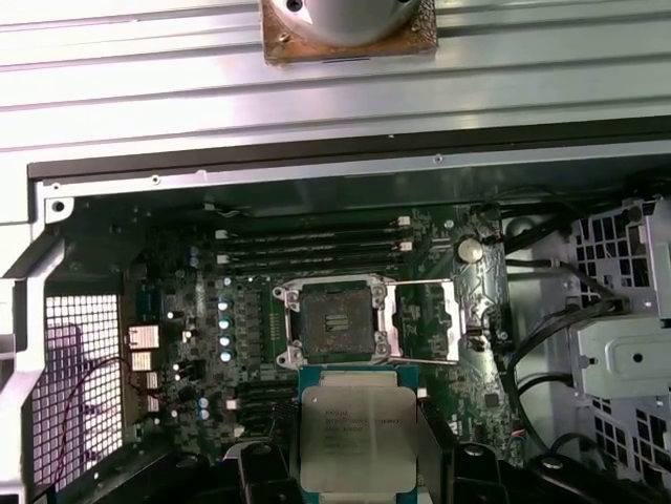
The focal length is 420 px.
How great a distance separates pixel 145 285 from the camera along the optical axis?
344 millimetres

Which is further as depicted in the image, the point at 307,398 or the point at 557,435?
the point at 557,435

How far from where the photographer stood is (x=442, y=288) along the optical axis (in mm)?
343

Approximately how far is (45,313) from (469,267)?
0.968 feet

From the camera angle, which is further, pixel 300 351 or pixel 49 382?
pixel 300 351

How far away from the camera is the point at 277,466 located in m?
0.101

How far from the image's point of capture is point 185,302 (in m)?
0.346

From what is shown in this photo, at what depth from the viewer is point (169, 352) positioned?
0.343 m

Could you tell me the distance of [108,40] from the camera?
1.243 feet

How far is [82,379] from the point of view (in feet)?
0.860

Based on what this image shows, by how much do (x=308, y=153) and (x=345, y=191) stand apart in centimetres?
8.8

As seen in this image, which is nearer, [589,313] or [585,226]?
[589,313]

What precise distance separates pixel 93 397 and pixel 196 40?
1.027ft

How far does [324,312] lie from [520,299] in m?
0.168

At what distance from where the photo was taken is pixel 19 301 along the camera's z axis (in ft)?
0.709

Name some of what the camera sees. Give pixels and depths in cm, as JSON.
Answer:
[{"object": "cpu cover", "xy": [425, 321], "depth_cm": 34.2}]

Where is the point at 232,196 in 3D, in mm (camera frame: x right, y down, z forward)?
(-70, -41, 289)

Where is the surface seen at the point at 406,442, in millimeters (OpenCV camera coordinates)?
(27, 68, 151)
